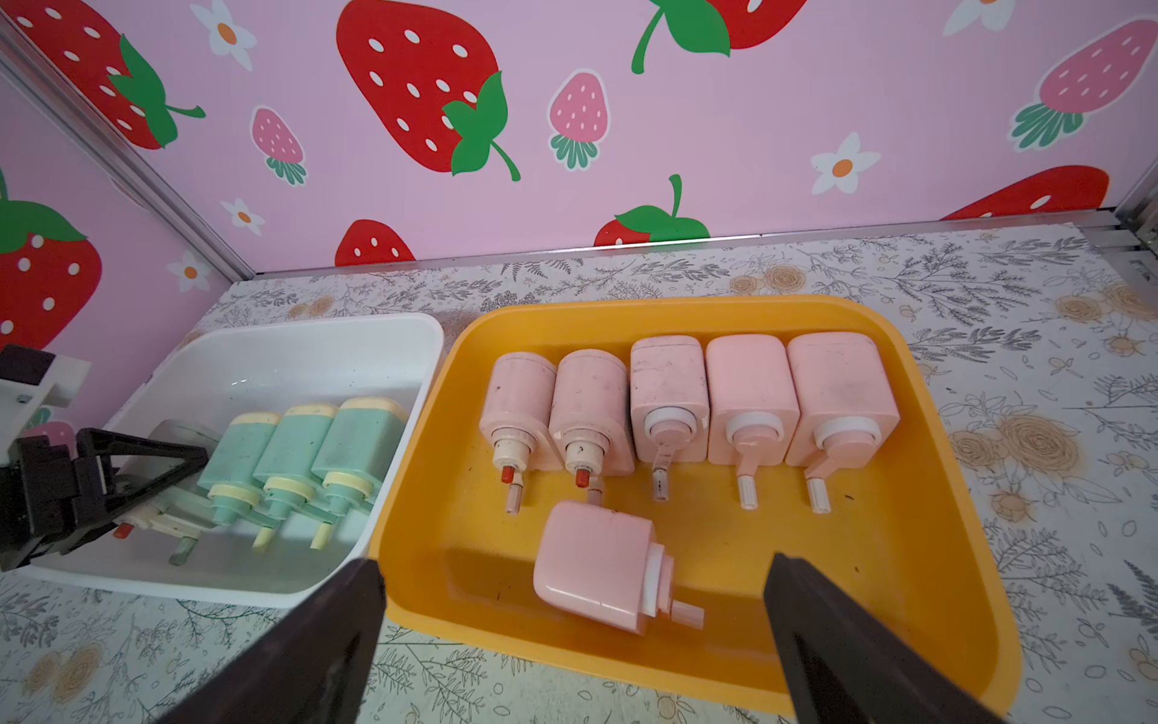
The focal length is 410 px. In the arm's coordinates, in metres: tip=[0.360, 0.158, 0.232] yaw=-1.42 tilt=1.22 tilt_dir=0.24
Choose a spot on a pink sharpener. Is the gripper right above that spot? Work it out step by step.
Pink sharpener: at (608, 584)
Spot straight below the gripper: (637, 675)
Error right in the picture ≈ -0.011 m
Error up in the picture ≈ 0.037 m
Picture right, in the arm's axes = (cos(yaw), sin(yaw)) = (cos(-1.42), sin(-1.42)) = (0.150, -0.989)
Picture up, in the arm's axes = (-sin(yaw), cos(yaw)) = (0.989, 0.150)
Move = error right · picture right + error up · picture up = -0.011 · (0.150, -0.989) + 0.037 · (0.989, 0.150) = (0.035, 0.016) m
Target = tip + move = (0.360, 0.158) + (0.035, 0.016) = (0.395, 0.174) m
Distance to move = √(0.035² + 0.016²) = 0.038 m
Lined up (within 0.02 m)? 0.038 ≥ 0.02, so no
